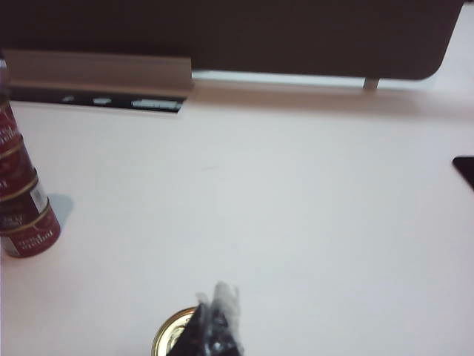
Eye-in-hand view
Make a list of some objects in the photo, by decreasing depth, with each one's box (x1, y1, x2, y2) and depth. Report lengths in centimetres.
1. dark brown panel: [0, 0, 464, 79], 54.5 cm
2. dark red can: [0, 202, 61, 257], 31.6 cm
3. dark red can: [0, 177, 48, 231], 29.4 cm
4. dark red can: [0, 138, 36, 200], 28.0 cm
5. dark red can: [0, 96, 21, 154], 26.6 cm

